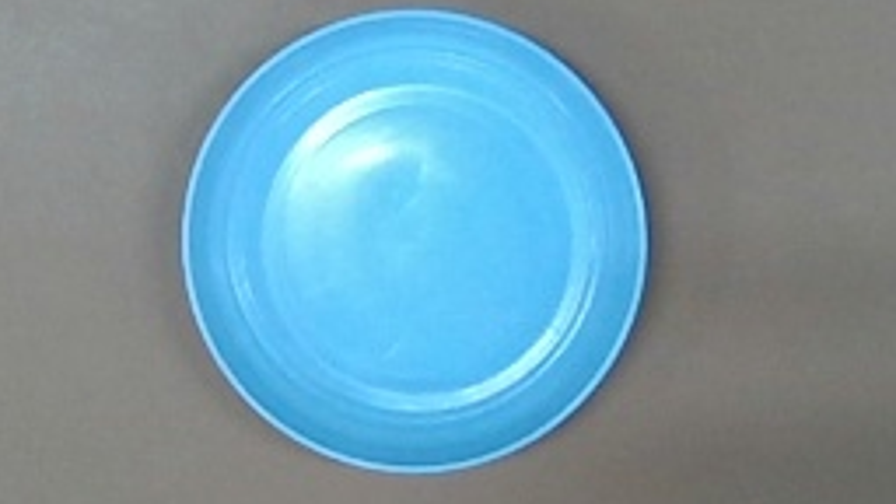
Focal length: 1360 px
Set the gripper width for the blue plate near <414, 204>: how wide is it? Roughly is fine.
20 cm.
